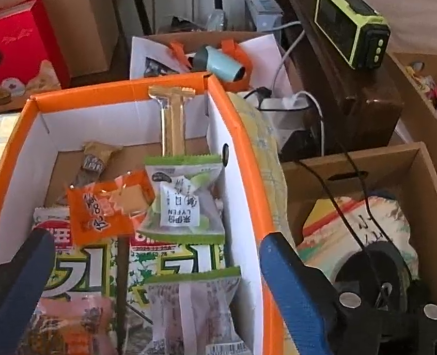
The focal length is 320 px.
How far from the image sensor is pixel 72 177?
0.933 ft

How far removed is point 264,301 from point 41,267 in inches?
4.74

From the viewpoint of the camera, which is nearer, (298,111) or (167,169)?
(167,169)

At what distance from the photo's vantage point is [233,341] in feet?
0.550

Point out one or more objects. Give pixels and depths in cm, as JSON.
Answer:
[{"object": "orange cardboard box", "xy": [272, 322], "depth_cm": 15.0}]

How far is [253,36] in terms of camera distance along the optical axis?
71.6 centimetres

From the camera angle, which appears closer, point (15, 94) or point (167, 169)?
point (167, 169)

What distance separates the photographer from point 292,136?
1.748ft

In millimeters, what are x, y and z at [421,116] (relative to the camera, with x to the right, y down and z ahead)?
(388, -100, 501)

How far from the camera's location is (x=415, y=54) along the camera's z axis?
24.72 inches

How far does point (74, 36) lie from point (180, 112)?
0.513 metres

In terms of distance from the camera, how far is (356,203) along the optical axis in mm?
440

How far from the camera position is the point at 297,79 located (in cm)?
66.2

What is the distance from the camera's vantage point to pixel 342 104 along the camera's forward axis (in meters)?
0.418

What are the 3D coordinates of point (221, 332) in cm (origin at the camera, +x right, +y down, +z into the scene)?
(0.5, 8.9, 16.9)

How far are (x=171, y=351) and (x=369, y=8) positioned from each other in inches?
19.24

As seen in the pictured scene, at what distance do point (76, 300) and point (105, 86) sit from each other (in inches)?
7.03

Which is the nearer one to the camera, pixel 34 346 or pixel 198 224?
pixel 34 346
